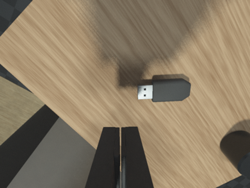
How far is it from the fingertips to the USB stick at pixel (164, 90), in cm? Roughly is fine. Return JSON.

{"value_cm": 6}

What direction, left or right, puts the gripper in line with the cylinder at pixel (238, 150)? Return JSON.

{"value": "right"}

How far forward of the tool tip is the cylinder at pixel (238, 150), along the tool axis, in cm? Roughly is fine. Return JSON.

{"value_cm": 3}

